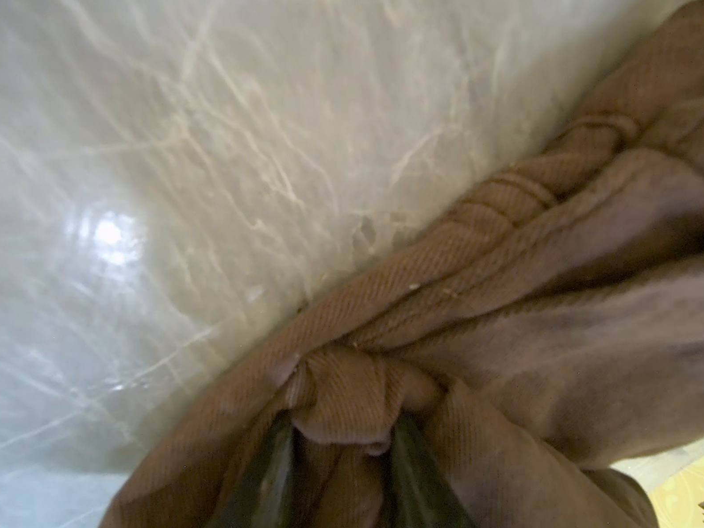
Is point [369, 436] further away from the camera than point [303, 53]?
Answer: yes
Next, the distance between point [645, 208] and point [369, 436]. (in millimeters)
Answer: 84 mm
Point [607, 37] is how far from the camera? (in millimeters)
Answer: 68 mm
Could you estimate how far point [645, 208] is from the camera? (in millimeters)
Answer: 74 mm
how far is point [362, 125] from point [458, 170] in real life
(in millimeters)
Answer: 28 mm
how far away is point [362, 125] from the camera in this shot
(in millimeters)
Answer: 62 mm
Does point [458, 170] fall at a range of less than 42 mm from the camera?
Answer: no
